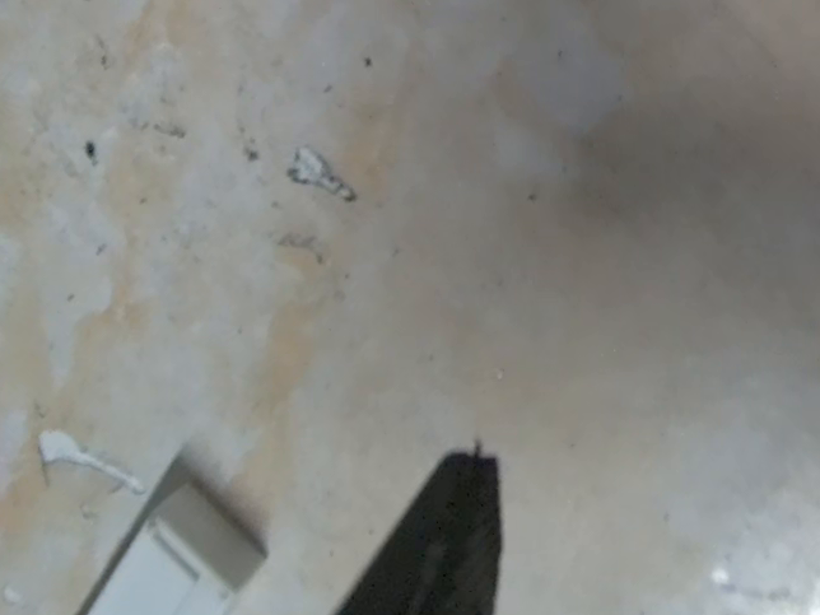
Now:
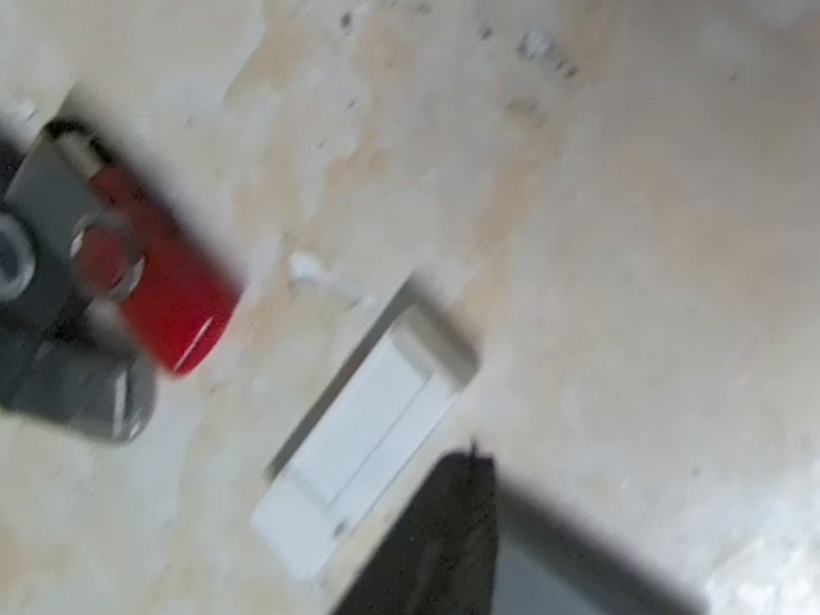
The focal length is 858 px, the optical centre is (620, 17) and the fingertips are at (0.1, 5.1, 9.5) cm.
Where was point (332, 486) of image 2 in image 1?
out of view
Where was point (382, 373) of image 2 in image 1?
[143, 576]
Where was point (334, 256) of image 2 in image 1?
[90, 432]
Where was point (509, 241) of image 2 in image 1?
[292, 401]
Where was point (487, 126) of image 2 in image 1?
[258, 266]
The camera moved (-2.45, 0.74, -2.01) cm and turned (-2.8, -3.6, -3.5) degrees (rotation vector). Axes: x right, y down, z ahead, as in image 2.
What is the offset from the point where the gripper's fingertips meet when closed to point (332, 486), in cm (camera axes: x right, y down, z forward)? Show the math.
Same point in image 1: out of view, so can't triangulate
Depth by eye ≈ 16.5 cm
Right of the camera ≈ -5.6 cm
Down from the camera ≈ 8.4 cm
Offset = (right, down, depth) - fingertips = (-5.6, 8.4, 16.5) - (0.1, 5.1, 9.5) = (-5.7, 3.3, 7.0) cm
Would closing now pinch that exact spot? no
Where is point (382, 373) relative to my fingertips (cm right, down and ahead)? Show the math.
Same point in image 1: (143, 576)
Lens distortion: small
Corrected for the turn = (143, 576) rotated by (2.8, 3.6, 3.5) degrees = (194, 475)
Parallax in x = 194 - 382 = -188 px
Pixels from centre = 194 - 620 = -426 px
Depth = (focal length × move right - pixels from centre × move ahead) / parallax = (858 × (-2.45) - (-426) × (-2.01)) / (-188) = (-2102.1 - 856.26) / (-188) = -2958.36 / (-188) = 15.7 cm
Right of the camera ≈ -4.4 cm
Down from the camera ≈ 6.1 cm
Offset = (right, down, depth) - fingertips = (-4.4, 6.1, 15.7) - (0.1, 5.1, 9.5) = (-4.5, 1.0, 6.2) cm
Would closing now pinch that exact spot? no
